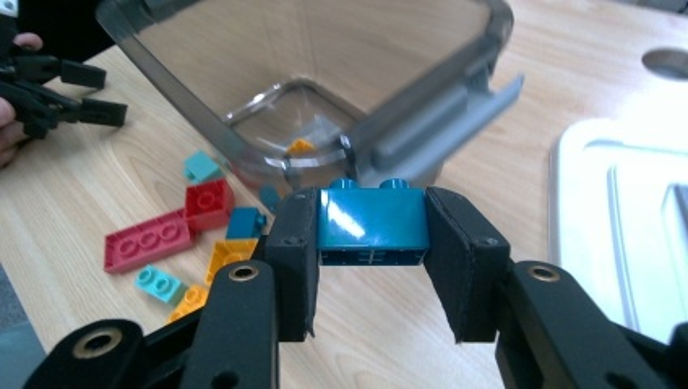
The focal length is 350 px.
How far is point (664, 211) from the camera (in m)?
0.232
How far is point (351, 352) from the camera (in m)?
0.212
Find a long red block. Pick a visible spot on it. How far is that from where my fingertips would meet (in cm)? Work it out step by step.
Where the fingertips would meet: at (371, 214), depth ≈ 11.2 cm
Long red block: at (161, 237), depth ≈ 26.1 cm
Ahead = object depth − fingertip depth = 26.1 − 11.2 = 14.9 cm
Right of the fingertips ≈ -14.4 cm
Down from the fingertips ≈ 2.6 cm
Distance = √(ahead² + right² + down²) = √(14.9² + (-14.4)² + 2.6²) = 20.9 cm
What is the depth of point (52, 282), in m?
0.264
